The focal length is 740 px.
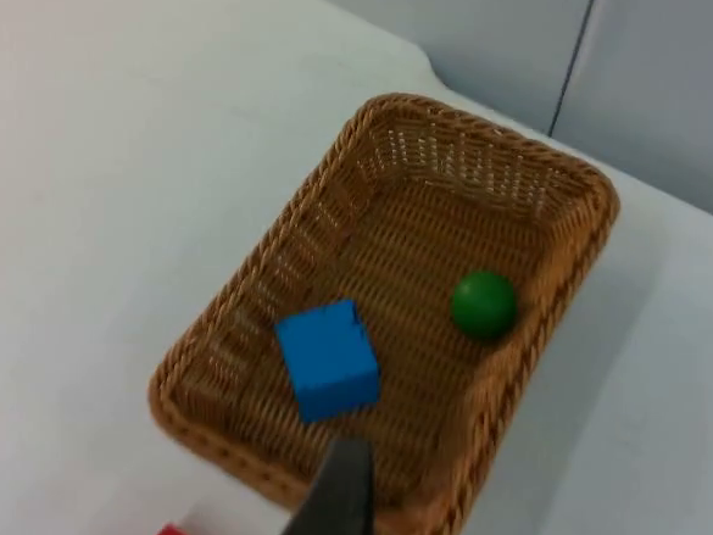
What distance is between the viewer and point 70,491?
0.46 meters

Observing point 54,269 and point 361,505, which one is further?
point 54,269

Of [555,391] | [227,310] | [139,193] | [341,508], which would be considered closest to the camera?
[341,508]

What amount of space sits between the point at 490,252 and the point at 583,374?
10.6 centimetres

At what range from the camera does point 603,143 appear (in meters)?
0.62

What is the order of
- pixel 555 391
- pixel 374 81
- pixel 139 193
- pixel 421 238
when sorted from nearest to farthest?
pixel 555 391
pixel 421 238
pixel 139 193
pixel 374 81

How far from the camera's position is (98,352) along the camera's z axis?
508 mm

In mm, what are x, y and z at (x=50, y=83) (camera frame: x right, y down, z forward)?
(-263, -158, 650)

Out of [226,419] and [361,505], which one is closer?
[361,505]

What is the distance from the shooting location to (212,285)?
0.54m

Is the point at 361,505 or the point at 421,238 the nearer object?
the point at 361,505

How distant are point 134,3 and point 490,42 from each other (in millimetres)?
334

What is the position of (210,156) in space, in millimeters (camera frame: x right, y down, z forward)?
(-118, -89, 602)

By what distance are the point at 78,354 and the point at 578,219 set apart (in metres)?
0.35

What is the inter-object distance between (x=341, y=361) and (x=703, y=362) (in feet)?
0.81

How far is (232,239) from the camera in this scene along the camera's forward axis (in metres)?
0.56

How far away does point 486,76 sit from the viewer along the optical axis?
647 mm

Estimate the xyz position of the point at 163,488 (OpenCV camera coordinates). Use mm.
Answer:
(-118, 136, 456)

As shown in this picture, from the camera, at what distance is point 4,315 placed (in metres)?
0.53

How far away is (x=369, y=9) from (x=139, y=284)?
32.6 centimetres

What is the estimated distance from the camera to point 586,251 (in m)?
0.47

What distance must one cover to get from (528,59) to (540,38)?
0.02 meters

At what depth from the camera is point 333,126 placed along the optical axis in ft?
2.02
